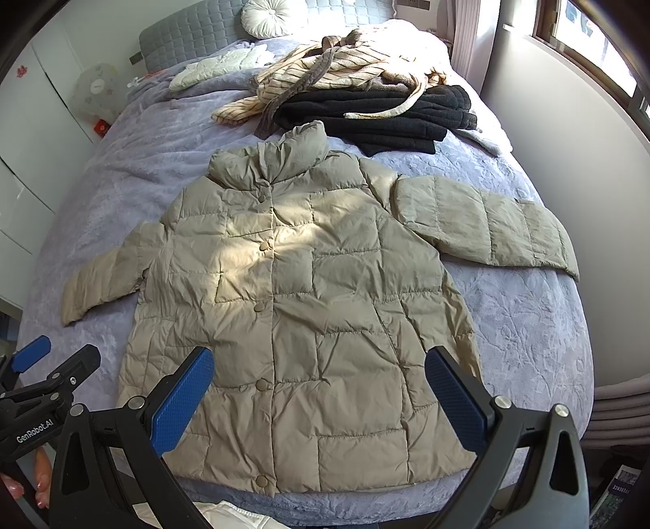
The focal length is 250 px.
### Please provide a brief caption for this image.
Quilted jacket spread on a bed

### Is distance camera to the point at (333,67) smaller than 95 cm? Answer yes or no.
Yes

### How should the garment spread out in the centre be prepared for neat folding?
Smooth it flat and fold both sleeves inward before folding the body.

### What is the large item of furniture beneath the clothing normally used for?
Sleeping or resting

